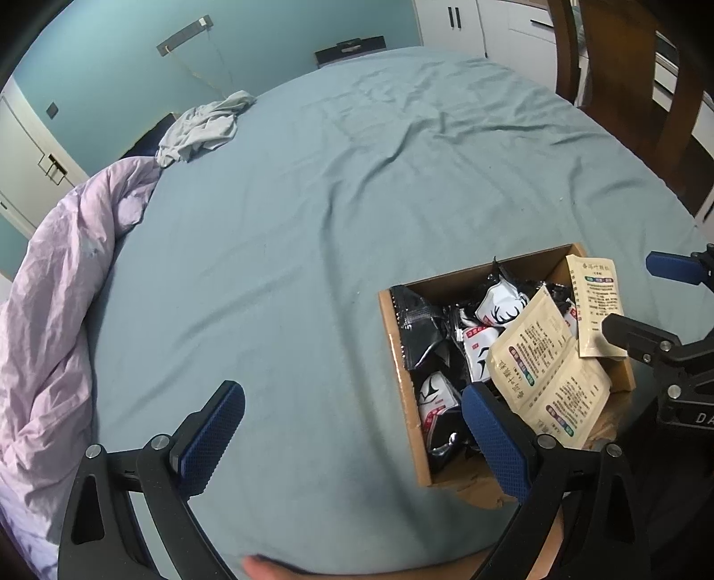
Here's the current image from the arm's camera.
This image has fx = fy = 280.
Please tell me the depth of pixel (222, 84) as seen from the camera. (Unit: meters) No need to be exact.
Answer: Roughly 1.09 m.
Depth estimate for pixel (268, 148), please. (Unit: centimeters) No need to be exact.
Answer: Roughly 45 cm.
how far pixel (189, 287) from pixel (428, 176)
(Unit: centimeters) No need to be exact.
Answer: Roughly 36 cm.
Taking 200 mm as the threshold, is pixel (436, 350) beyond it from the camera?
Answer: Nope.
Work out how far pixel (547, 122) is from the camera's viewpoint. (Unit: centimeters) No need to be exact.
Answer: Roughly 33 cm.
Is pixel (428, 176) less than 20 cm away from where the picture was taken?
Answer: Nope.
